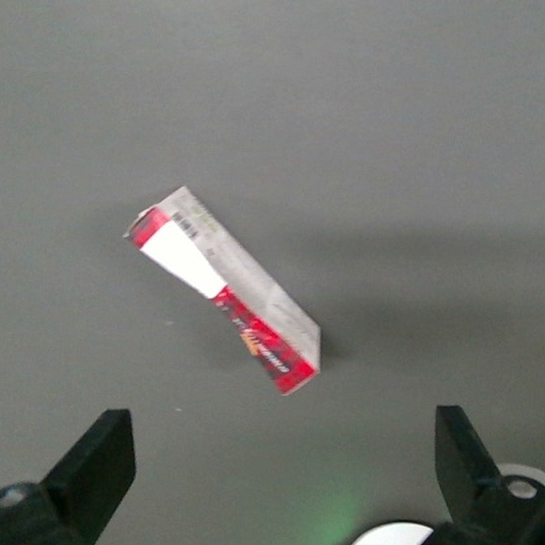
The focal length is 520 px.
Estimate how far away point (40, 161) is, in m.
0.530
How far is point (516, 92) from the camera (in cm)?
49.7
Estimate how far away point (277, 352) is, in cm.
47.2
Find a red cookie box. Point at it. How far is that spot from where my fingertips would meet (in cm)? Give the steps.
Where the fingertips would meet: pixel (279, 412), depth ≈ 16.3 cm
Red cookie box: pixel (228, 293), depth ≈ 45.6 cm
Ahead = object depth - fingertip depth = 45.6 - 16.3 = 29.3 cm
Right of the fingertips ≈ -6.7 cm
Down from the fingertips ≈ -1.1 cm
Total distance = √(ahead² + right² + down²) = √(29.3² + (-6.7)² + (-1.1)²) = 30.1 cm
